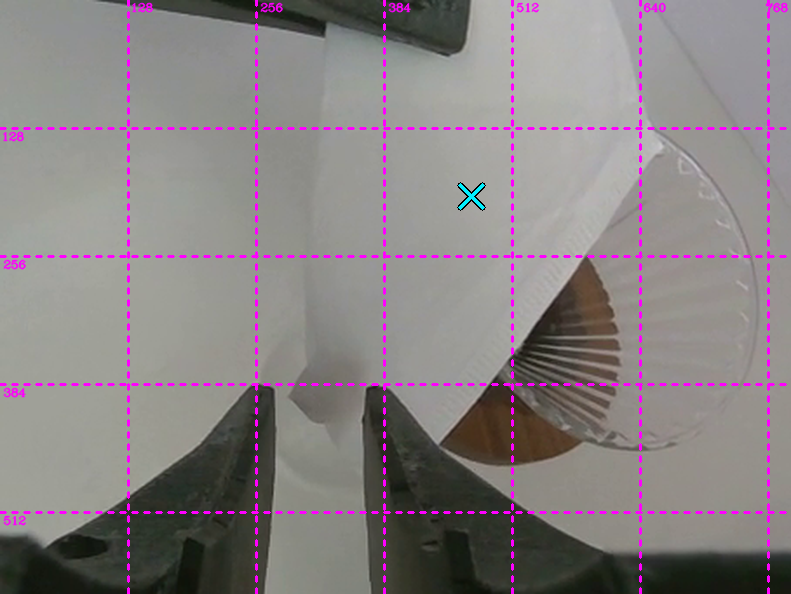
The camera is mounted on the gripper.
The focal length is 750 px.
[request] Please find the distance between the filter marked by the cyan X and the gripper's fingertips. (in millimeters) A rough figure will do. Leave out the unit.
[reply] 50
